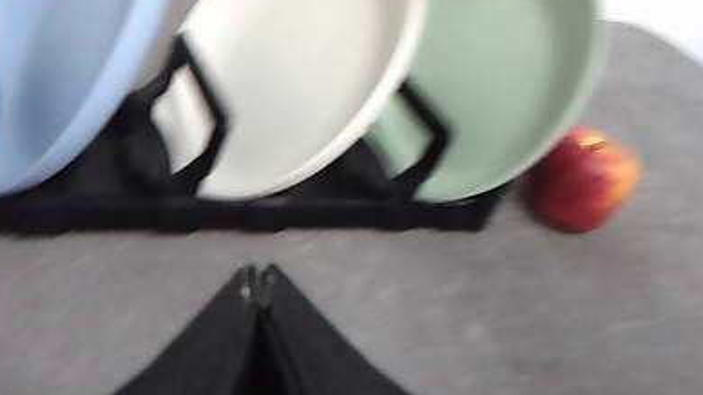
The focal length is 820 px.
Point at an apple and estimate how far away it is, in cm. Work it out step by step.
Position in the image: (589, 174)
Edges: (544, 219), (619, 143)
Apparent span = sqrt((619 - 544)^2 + (219 - 143)^2) = 107 px
Actual span: about 7.8 cm
Distance = focal length * actual span / apparent span = 820 * 7.8 / 107 = 59.8 cm
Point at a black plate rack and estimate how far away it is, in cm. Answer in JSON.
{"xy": [122, 187], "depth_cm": 49.2}
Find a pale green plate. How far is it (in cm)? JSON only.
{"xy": [508, 60], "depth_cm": 56.3}
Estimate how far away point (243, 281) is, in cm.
12.3
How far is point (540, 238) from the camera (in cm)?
60.0
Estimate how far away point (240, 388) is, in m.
0.104
